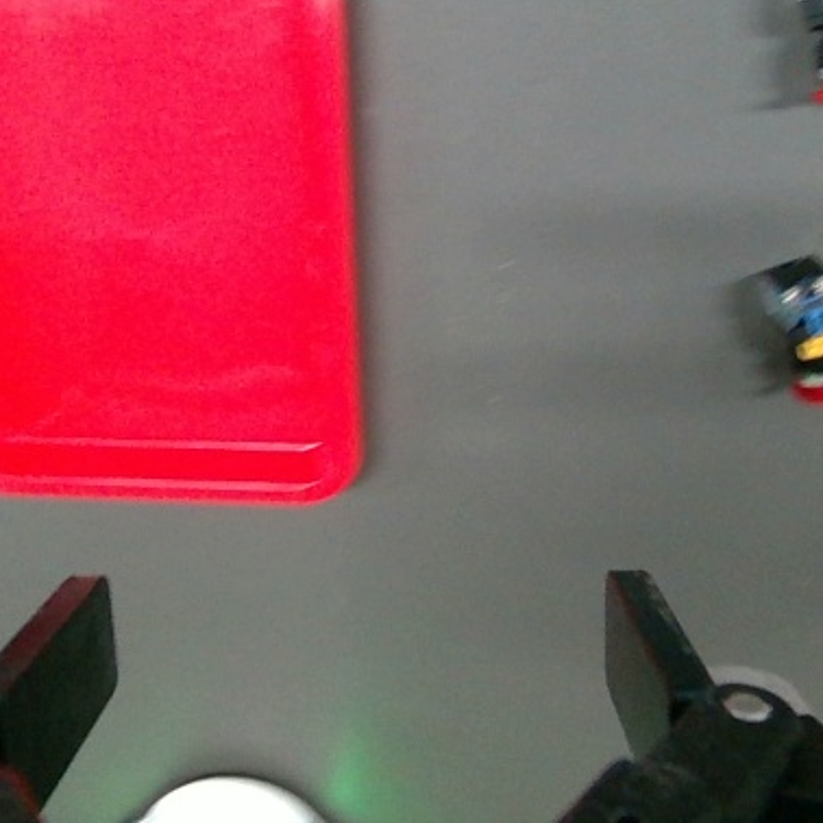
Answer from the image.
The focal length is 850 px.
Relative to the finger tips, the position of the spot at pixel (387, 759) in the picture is lower.
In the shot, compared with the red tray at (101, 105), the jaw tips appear lower.
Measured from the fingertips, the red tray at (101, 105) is 391 millimetres away.
